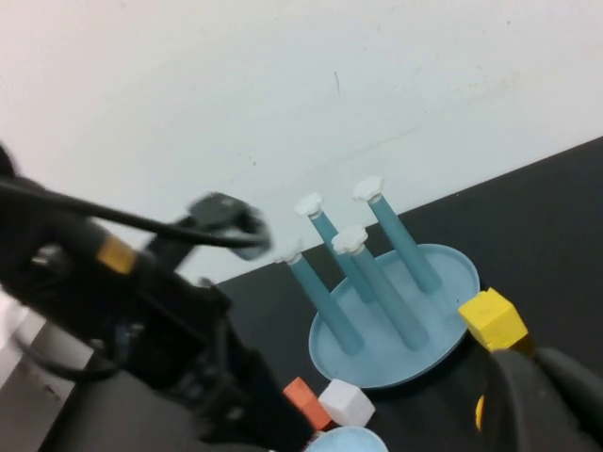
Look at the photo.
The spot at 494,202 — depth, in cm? 52.8 centimetres, roughly.
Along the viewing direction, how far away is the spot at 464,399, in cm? The camera is 39.0 centimetres from the spot at 464,399.
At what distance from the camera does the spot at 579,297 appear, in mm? Its depth is about 401 millimetres.
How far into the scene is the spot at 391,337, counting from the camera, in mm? Roughly 463 millimetres.
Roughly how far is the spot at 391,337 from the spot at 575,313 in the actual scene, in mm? My estimate is 136 millimetres.
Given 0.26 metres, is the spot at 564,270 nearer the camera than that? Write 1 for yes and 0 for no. 0
